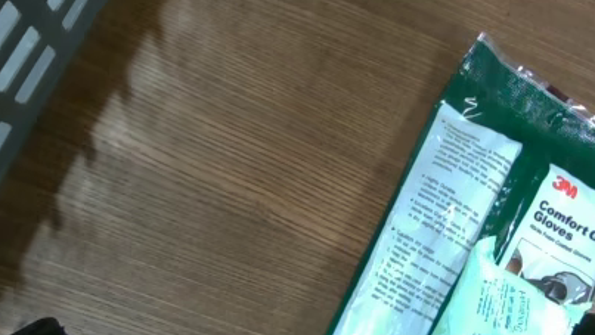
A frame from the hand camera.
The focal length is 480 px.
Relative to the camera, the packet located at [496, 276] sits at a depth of 10.0 in.
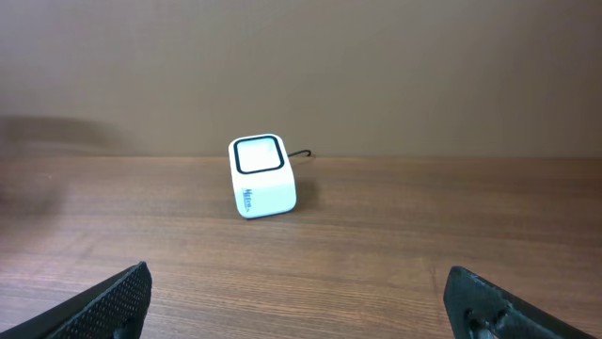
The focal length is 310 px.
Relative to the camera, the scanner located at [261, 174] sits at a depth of 17.5 in.
